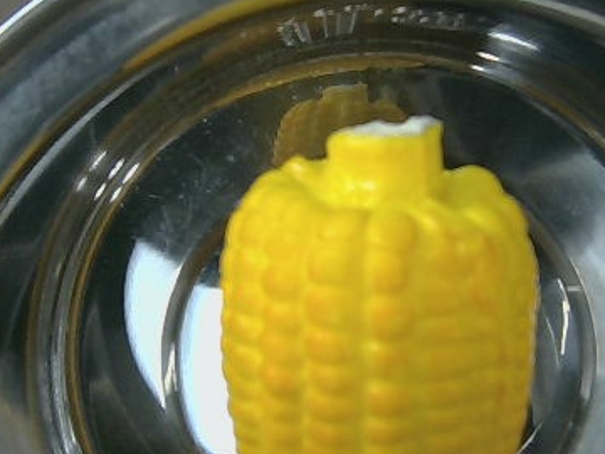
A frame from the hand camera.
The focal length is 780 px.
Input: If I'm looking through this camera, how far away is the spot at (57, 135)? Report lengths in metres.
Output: 0.167m
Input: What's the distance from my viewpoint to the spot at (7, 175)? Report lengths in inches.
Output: 6.5in
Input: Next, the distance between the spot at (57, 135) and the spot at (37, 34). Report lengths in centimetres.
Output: 2.5cm
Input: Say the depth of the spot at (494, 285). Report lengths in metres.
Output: 0.118m
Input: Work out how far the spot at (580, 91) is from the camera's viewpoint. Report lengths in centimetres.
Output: 20.2cm
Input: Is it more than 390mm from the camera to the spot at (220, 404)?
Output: no
